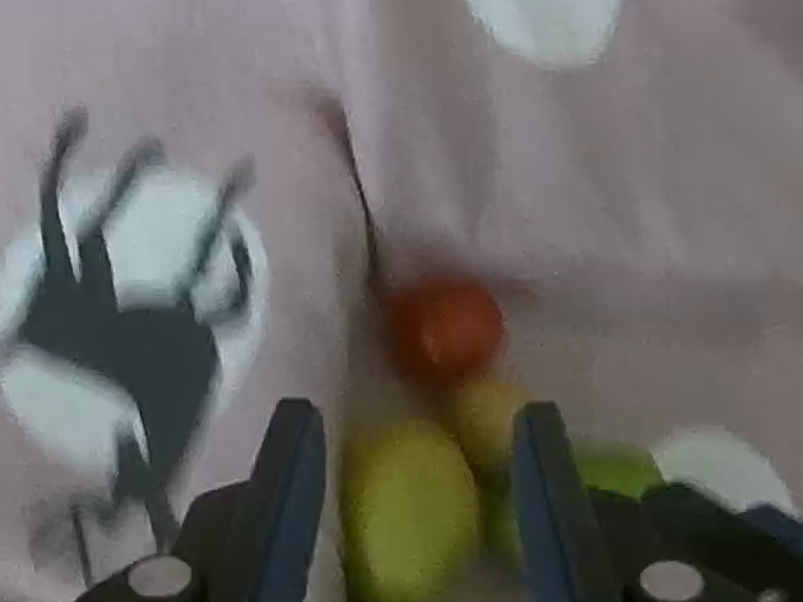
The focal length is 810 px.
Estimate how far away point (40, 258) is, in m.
0.177
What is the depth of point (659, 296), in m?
0.230
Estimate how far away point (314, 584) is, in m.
0.143
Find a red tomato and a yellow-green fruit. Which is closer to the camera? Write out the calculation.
Red tomato: pixel (440, 328), depth ≈ 20.0 cm
Yellow-green fruit: pixel (411, 501), depth ≈ 16.0 cm
Comparison: 16.0 < 20.0
Closer to the camera: yellow-green fruit
